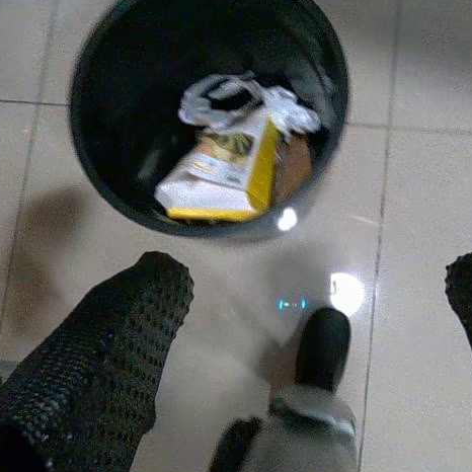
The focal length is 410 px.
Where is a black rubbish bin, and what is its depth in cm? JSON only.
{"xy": [157, 44], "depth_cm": 43.6}
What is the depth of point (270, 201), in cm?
47.2
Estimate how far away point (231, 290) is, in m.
0.610
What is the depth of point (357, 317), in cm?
59.5
